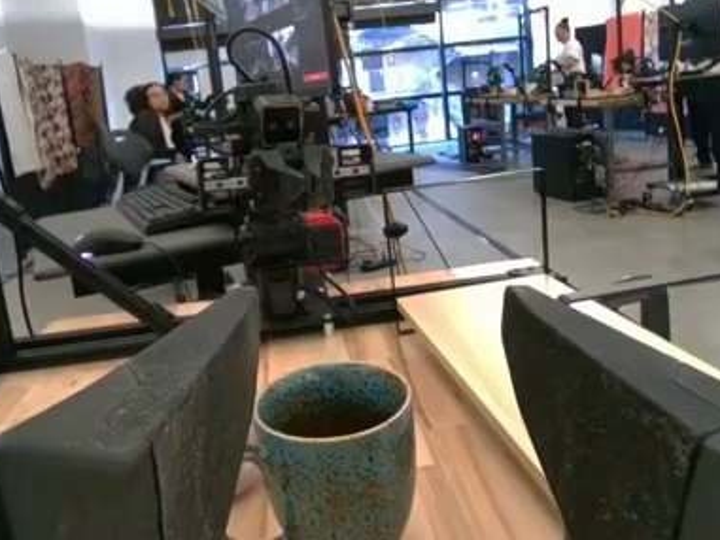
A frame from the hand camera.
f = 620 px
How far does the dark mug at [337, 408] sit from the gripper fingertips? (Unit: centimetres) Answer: Approx. 34.5 centimetres.
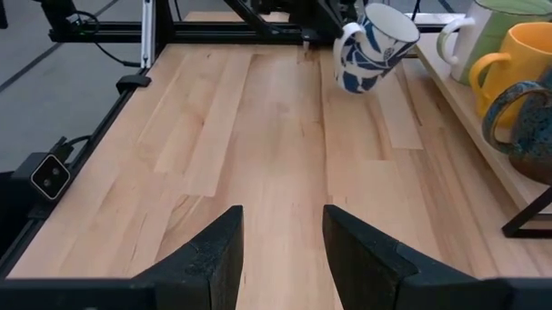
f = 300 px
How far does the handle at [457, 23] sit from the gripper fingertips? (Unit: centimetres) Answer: Approx. 43.4 centimetres.
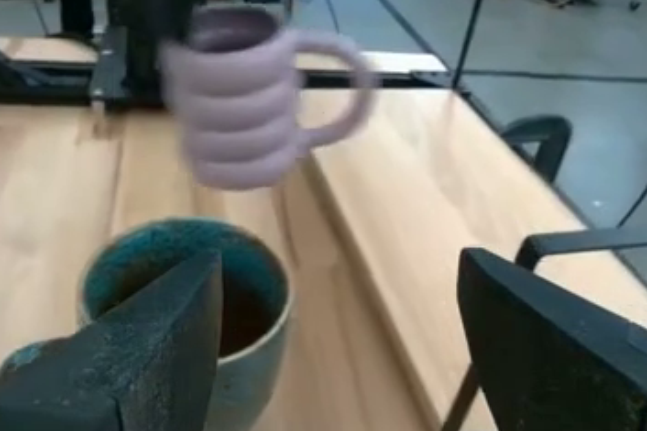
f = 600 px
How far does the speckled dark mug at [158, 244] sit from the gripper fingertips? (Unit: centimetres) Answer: Approx. 22.7 centimetres.
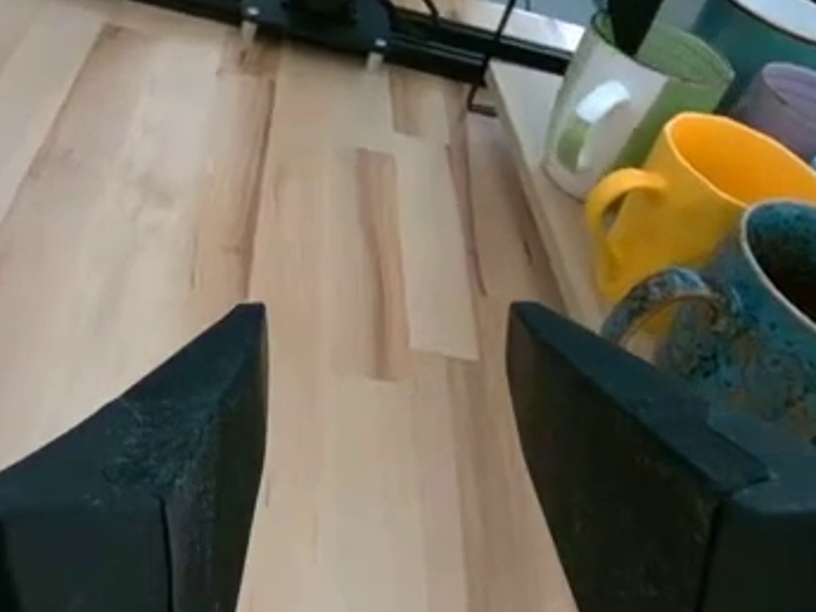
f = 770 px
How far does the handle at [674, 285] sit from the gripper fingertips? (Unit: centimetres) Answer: Approx. 22.5 centimetres.
